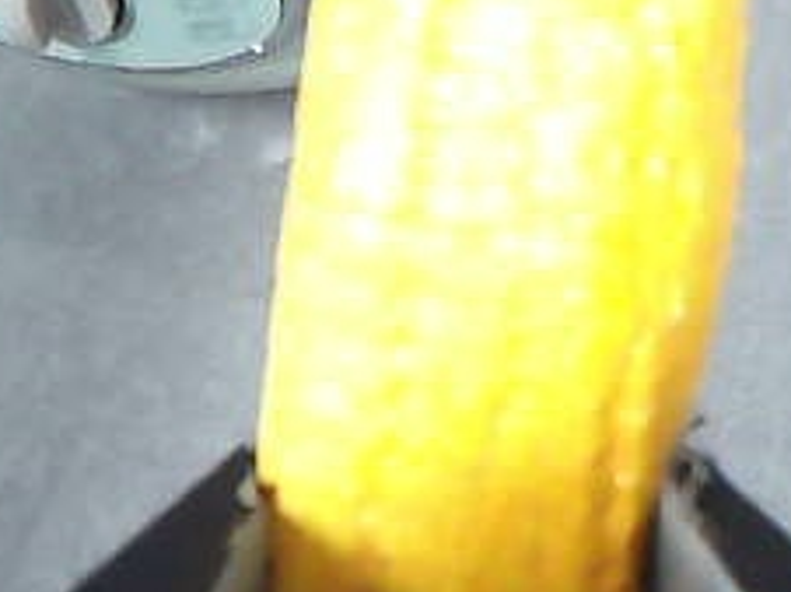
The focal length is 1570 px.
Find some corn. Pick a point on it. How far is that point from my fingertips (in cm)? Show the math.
Where the fingertips would meet: pixel (478, 485), depth ≈ 13.4 cm
Corn: pixel (516, 113), depth ≈ 11.1 cm
Forward = object depth - fingertip depth = 11.1 - 13.4 = -2.3 cm
Right of the fingertips ≈ 0.3 cm
Down from the fingertips ≈ -3.1 cm
Total distance = √(forward² + right² + down²) = √((-2.3)² + 0.3² + (-3.1)²) = 3.9 cm
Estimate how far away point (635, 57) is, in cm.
11.1
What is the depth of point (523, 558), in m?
0.114
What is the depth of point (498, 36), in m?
0.112
